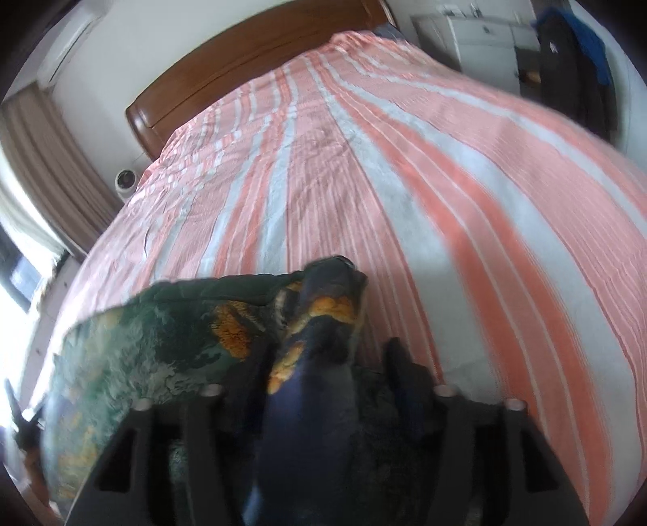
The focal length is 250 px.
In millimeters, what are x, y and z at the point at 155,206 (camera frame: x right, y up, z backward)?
(-448, 187, -515)

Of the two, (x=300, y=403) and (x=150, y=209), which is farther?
(x=150, y=209)

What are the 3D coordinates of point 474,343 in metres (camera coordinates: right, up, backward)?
(0.071, -0.032, -0.102)

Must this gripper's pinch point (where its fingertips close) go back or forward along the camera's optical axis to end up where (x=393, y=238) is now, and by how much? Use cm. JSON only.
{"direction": "forward", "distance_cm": 3.1}

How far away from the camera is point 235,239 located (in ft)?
0.762

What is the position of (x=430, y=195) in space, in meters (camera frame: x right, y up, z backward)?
(0.081, 0.065, -0.177)

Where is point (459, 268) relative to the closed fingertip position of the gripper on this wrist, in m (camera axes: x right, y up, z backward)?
(0.075, 0.042, 0.000)

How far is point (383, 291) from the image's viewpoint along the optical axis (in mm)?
139

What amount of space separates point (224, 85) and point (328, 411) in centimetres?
169.8

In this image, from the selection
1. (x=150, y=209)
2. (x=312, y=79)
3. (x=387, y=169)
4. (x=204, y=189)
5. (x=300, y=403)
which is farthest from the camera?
(x=312, y=79)

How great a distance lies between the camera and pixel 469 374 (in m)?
0.095

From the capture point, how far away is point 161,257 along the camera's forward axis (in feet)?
0.949

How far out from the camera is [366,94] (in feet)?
1.548

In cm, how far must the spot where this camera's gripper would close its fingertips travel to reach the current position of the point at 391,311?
3.8

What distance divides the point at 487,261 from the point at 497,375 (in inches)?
2.60

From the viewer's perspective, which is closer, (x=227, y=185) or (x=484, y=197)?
(x=484, y=197)

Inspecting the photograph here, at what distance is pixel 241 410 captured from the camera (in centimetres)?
6.7

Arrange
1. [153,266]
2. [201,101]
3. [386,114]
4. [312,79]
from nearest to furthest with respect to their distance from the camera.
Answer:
[153,266] < [386,114] < [312,79] < [201,101]

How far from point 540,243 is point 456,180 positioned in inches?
3.58

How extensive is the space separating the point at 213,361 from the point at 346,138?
0.318m

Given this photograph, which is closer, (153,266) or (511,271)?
(511,271)

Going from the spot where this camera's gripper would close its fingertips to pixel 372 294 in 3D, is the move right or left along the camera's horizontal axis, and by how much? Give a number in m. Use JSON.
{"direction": "right", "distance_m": 0.025}

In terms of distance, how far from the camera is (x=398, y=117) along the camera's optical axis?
30.9 cm

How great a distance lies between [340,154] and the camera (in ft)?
0.910

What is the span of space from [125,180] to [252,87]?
1430 mm

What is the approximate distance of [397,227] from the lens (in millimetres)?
166

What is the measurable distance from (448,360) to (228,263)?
7.42 inches
